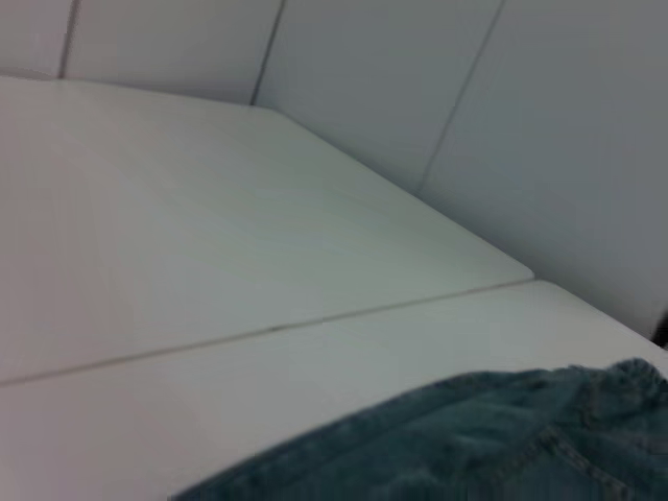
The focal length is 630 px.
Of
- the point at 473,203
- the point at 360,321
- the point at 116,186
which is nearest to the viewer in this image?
the point at 360,321

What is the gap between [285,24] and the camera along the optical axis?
1164 mm

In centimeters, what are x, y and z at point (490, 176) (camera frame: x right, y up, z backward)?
(23.8, 11.3, -93.5)

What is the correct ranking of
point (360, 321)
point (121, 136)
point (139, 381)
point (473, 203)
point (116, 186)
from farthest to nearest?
point (473, 203)
point (121, 136)
point (116, 186)
point (360, 321)
point (139, 381)

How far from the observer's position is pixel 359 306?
579mm

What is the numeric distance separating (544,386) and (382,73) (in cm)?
67.7

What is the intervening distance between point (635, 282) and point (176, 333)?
24.37 inches

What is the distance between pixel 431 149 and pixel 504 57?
0.557ft

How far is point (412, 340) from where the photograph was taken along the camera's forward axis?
0.553 metres

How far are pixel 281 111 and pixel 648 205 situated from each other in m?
0.662

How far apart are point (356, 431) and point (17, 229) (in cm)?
30.8

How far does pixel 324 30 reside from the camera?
1112mm

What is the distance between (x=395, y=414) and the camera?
1.401 feet

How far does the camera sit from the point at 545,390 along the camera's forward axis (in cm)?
49.8

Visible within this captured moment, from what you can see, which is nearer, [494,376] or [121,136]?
[494,376]

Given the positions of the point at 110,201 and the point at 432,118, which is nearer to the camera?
the point at 110,201

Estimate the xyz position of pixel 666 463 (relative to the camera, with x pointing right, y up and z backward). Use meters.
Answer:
(0.241, -0.150, -0.456)

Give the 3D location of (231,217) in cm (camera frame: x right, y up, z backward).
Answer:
(-10.1, 3.8, -66.7)

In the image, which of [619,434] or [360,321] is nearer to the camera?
[619,434]

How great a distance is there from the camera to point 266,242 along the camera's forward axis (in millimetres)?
638

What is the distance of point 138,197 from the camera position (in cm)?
63.2

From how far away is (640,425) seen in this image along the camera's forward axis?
1.656ft

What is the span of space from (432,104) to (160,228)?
1.812 feet
